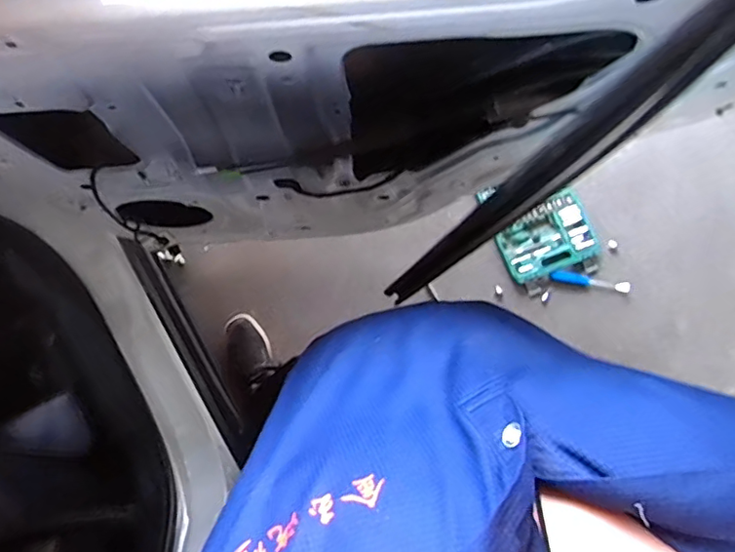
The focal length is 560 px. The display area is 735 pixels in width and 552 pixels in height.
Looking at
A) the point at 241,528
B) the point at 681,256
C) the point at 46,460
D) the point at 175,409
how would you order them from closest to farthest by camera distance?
1. the point at 241,528
2. the point at 46,460
3. the point at 175,409
4. the point at 681,256

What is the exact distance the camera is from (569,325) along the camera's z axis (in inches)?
57.13

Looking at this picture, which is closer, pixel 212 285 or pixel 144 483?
pixel 144 483

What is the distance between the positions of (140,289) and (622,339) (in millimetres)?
1157

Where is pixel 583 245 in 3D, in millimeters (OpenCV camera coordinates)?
(553, -79, 1444)

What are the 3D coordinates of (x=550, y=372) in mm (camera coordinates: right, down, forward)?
(110, 58, 340)

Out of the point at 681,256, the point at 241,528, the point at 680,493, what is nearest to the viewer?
the point at 680,493

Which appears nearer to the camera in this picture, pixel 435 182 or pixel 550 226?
pixel 435 182

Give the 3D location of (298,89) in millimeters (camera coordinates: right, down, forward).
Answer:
(-65, -178, 536)

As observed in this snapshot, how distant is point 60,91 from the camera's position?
52.7cm

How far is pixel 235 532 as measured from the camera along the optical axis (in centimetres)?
25.9

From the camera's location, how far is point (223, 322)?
1.536m

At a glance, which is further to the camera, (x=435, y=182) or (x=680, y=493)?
(x=435, y=182)

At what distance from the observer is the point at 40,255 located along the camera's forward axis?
3.374 feet

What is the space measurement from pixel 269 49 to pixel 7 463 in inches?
32.67

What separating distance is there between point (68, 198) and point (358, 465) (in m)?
0.718

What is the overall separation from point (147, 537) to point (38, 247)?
547 millimetres

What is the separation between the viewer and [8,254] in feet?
3.319

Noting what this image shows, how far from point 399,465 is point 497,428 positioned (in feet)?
0.170

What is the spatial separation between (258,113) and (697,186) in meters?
1.336

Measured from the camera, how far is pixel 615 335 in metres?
1.442

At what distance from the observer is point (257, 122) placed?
0.611 m

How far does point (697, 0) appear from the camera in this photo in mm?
372
